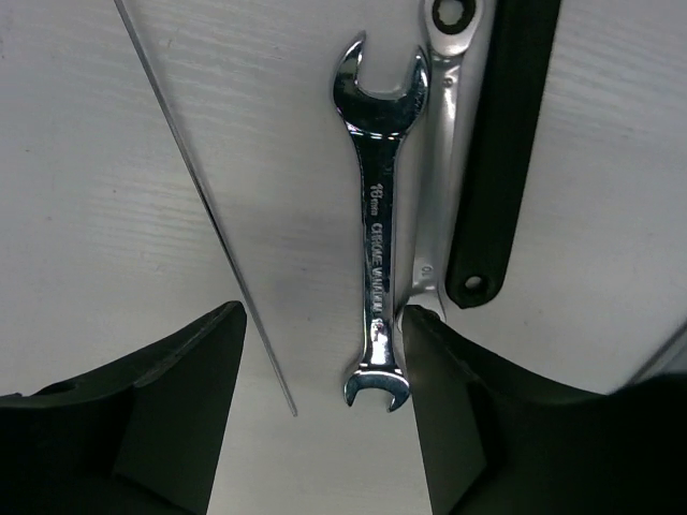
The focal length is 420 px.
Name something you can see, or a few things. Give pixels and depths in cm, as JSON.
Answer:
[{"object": "thin rod", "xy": [205, 205], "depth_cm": 16.1}, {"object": "small open-end wrench", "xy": [375, 225], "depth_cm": 16.4}, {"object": "black handle", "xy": [499, 161], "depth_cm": 14.6}]

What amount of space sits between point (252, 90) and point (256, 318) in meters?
0.096

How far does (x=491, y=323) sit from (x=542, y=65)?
0.109 meters

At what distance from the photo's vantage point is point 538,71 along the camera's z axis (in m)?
0.132

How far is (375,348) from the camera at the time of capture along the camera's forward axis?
0.195 metres

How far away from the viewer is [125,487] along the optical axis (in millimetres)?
69

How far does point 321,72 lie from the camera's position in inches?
5.41

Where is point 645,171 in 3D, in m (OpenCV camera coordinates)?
(0.116, -0.035, 0.157)

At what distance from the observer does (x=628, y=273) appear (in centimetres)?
18.0

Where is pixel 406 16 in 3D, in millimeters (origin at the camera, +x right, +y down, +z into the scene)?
(21, -77, 130)

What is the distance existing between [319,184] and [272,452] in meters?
0.161

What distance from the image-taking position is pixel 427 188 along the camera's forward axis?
0.157m

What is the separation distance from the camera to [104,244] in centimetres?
16.8

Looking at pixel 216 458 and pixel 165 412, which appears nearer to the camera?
pixel 165 412

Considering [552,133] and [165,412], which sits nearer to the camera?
[165,412]

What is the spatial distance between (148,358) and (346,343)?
0.116 metres

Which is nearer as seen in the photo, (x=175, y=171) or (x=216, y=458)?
(x=216, y=458)

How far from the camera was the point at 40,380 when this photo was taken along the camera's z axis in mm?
205
